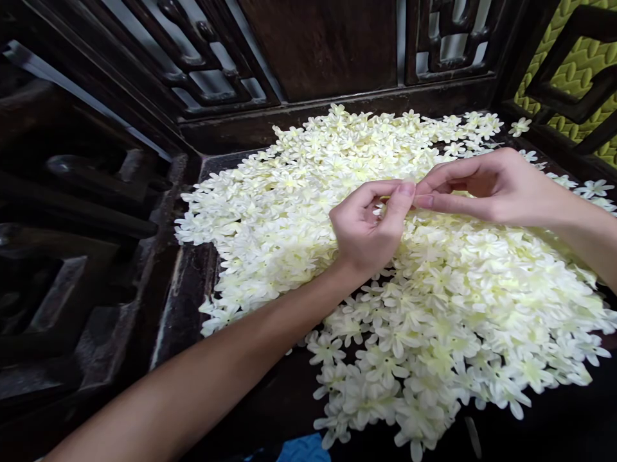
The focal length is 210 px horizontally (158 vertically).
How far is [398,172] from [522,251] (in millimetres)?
179

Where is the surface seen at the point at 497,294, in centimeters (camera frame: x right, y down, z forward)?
(14.1, 6.7, 12.3)

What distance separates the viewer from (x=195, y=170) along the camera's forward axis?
432 millimetres

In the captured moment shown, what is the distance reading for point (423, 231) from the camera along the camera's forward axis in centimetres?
18.6

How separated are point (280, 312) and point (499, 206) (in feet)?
0.665

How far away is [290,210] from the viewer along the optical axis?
0.820ft

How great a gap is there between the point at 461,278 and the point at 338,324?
0.126m

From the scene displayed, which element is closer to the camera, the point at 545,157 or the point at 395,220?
the point at 395,220

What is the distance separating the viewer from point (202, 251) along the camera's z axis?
33.0 centimetres

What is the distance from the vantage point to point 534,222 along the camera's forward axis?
0.106 meters

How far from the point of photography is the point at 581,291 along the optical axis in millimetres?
111

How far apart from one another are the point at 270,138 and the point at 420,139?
271mm

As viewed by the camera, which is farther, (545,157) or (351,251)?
(545,157)

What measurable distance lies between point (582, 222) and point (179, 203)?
1.507ft

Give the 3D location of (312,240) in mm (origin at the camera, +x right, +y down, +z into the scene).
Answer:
(6, 14, 232)

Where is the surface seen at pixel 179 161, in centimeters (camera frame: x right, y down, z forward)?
(-18.9, -14.6, 41.6)

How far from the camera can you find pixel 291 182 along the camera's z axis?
0.981 feet

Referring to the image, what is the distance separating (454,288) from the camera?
0.149m

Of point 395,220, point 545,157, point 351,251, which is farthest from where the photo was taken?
point 545,157

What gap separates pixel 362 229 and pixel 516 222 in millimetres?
117

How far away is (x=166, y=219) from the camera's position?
1.138ft

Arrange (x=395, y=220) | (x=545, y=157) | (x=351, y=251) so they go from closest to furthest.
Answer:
(x=395, y=220) → (x=351, y=251) → (x=545, y=157)

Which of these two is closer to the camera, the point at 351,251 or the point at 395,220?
the point at 395,220
